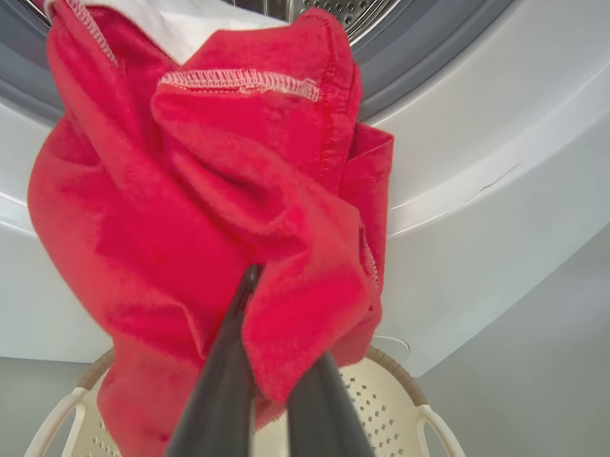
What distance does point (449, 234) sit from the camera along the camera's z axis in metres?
0.229

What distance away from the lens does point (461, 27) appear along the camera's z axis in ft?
0.512

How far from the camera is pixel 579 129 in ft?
0.583

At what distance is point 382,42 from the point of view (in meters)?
0.153

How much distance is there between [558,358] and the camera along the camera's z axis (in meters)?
0.508

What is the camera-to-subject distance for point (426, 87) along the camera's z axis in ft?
0.568

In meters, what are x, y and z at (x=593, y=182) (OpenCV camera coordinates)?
(0.179, -0.029, 0.206)

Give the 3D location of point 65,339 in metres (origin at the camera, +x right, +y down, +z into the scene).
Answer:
(-0.267, 0.124, 0.308)

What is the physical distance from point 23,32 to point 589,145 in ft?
1.157

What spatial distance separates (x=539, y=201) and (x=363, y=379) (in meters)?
0.213

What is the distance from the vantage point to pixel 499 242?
9.43 inches

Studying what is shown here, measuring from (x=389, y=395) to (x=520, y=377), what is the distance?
312 mm

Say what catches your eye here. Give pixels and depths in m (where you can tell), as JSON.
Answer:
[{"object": "white washing machine", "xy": [497, 191], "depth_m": 0.204}, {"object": "clothes", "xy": [217, 222]}]

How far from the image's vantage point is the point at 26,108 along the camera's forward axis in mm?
159

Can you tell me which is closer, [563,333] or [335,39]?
[335,39]

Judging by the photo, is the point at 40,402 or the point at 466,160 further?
the point at 40,402

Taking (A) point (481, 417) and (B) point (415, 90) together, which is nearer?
(B) point (415, 90)

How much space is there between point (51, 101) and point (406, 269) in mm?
266
